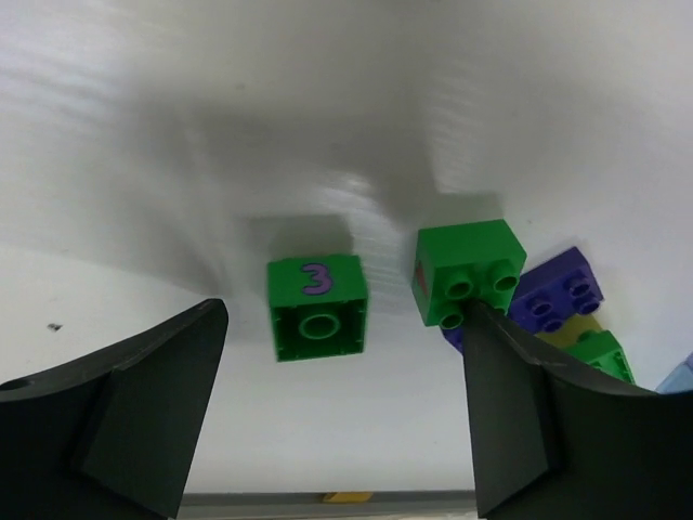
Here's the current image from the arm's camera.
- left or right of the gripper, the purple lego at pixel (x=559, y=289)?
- Right.
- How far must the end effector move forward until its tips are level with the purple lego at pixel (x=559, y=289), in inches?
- 0.7 inches.
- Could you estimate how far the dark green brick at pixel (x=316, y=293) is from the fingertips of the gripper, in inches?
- 0.6 inches.
